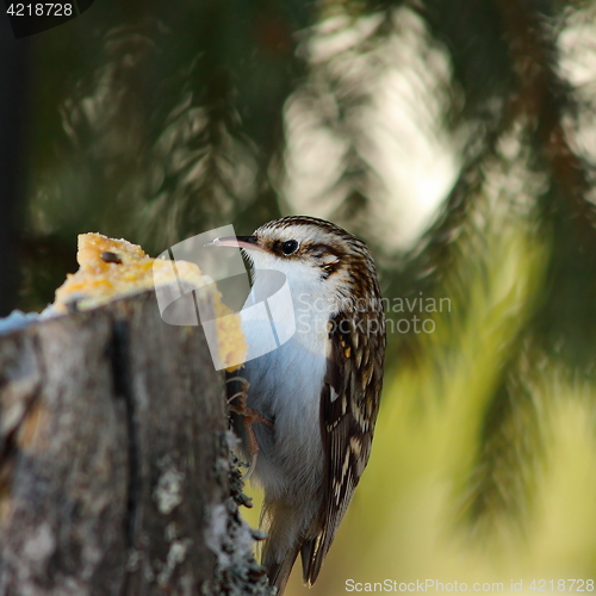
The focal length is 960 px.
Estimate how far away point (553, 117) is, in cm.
28.1
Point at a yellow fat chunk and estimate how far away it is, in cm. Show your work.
Pixel: (136, 277)
Opposite edges: (76, 260), (241, 329)
Span in pixels = √((241 − 76)² + (329 − 260)²) = 179 px
True span ≈ 4.3 cm
Depth = focal length × true span / span in pixels = 960 × 4.3 / 179 = 23.1 cm
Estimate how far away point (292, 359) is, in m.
0.30
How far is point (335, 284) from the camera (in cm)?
32.3
